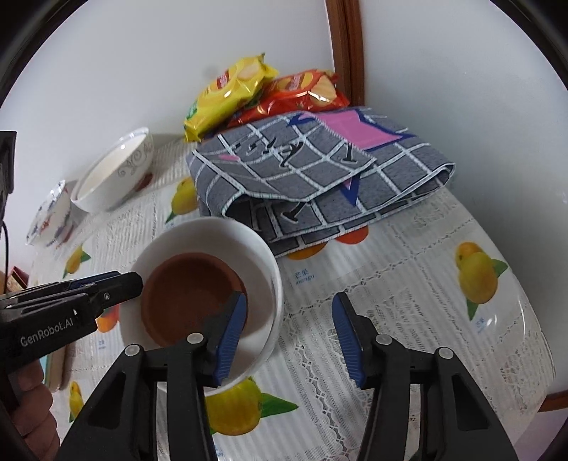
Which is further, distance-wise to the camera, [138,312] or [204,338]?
[138,312]

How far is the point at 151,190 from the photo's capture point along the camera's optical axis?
0.291m

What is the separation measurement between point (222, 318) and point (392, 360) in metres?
0.071

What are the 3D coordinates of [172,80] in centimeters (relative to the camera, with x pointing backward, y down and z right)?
(-30.3, -32.5, -23.3)

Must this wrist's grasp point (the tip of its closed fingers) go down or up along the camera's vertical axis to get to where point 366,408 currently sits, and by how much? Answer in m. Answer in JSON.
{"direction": "down", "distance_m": 0.081}

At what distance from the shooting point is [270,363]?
5.74 inches

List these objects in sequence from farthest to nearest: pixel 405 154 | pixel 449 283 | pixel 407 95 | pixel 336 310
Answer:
pixel 407 95
pixel 405 154
pixel 449 283
pixel 336 310

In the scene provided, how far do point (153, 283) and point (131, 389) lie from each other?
0.098m

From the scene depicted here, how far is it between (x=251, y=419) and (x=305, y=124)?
29.9cm

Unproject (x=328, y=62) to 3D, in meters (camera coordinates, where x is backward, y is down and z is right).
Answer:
(-0.387, -0.427, 0.095)

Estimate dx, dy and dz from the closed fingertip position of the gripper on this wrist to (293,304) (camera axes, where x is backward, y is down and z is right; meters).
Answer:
(-0.040, 0.013, 0.003)

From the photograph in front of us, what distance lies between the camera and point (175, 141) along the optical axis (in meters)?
0.380

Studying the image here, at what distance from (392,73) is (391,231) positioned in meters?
0.364

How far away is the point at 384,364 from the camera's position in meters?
0.061

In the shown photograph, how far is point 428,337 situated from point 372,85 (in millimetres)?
503

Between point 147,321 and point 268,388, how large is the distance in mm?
97

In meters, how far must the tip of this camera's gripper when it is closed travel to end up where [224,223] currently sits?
0.069

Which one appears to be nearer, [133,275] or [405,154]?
[133,275]

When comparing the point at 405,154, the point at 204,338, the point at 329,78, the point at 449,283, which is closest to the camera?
the point at 204,338

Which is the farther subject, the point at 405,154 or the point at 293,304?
the point at 405,154

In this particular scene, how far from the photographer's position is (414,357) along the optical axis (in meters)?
0.065

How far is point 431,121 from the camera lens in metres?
0.291

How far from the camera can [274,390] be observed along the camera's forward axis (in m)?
0.133

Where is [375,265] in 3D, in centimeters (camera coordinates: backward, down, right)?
(-17.6, 2.0, 7.4)

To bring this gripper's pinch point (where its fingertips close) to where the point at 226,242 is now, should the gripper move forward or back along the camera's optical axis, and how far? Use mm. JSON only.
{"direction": "forward", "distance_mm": 23}

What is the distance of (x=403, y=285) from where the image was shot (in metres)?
0.161

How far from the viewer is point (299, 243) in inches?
7.44
